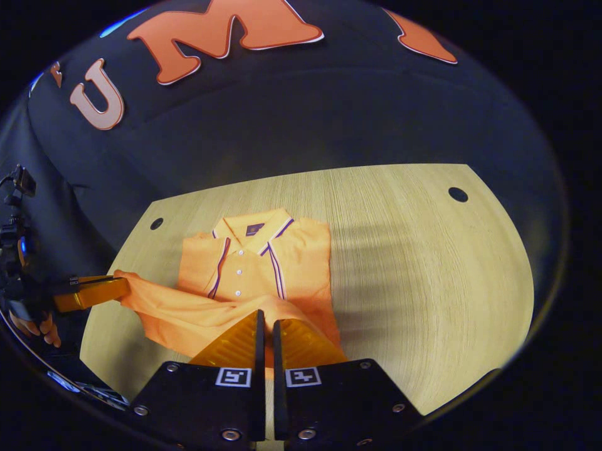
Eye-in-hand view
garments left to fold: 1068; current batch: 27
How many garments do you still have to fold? 1068 garments
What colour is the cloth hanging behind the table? The cloth behind the table is very dark, close to black or navy.
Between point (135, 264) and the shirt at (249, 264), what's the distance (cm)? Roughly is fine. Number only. 34
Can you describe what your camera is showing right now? An orange polo shirt is being handled by grippers on a light wood-grain table, with a dark curtain carrying large letters behind it.
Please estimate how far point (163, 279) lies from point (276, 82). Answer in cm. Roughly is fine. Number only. 51
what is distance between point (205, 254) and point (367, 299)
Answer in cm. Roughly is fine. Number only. 31
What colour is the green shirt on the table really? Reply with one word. Orange
